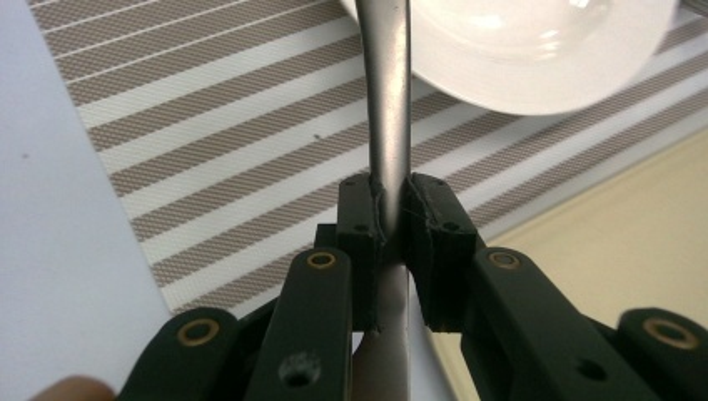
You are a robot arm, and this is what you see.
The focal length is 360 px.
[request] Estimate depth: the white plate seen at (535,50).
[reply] About 20.2 centimeters
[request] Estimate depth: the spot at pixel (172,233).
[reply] About 17.0 centimeters
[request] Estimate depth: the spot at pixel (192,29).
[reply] About 18.1 centimeters
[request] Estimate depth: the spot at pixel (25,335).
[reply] About 15.6 centimeters
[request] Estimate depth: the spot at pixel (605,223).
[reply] About 21.5 centimeters
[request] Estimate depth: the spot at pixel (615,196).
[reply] About 21.8 centimeters
